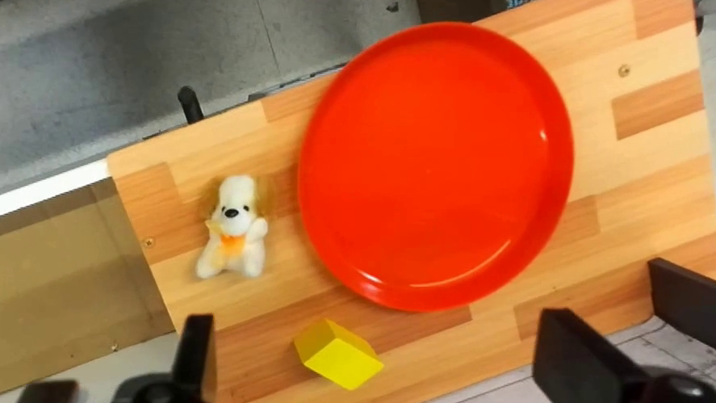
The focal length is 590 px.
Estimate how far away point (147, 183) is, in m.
0.381
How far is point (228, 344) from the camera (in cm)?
41.5
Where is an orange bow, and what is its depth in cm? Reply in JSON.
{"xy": [232, 245], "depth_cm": 36.8}
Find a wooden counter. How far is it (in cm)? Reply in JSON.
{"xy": [641, 158], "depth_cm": 39.6}
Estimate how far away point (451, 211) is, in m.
0.395
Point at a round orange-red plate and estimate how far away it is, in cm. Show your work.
Location: (434, 165)
Edges: (370, 299), (501, 36)
Size in pixels = sqrt((501 - 370)^2 + (299 - 36)^2) = 294 px
True size ≈ 18.0 cm
Distance = focal length * true size / size in pixels = 590 * 18.0 / 294 = 36.1 cm
